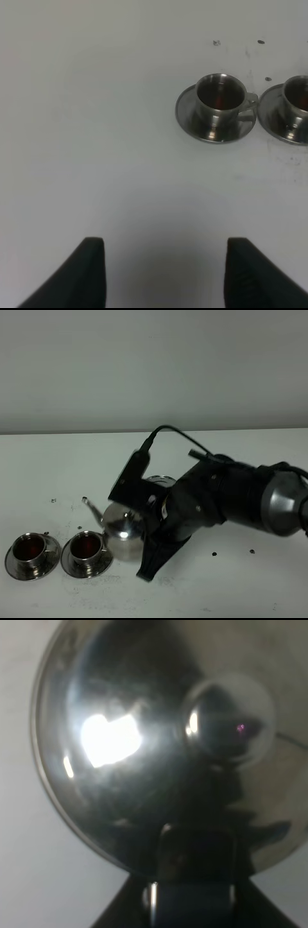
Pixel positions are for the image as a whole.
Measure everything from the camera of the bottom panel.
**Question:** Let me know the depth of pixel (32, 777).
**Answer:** 22 cm

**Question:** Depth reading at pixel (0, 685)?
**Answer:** 21 cm

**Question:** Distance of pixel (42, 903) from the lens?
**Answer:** 22 cm

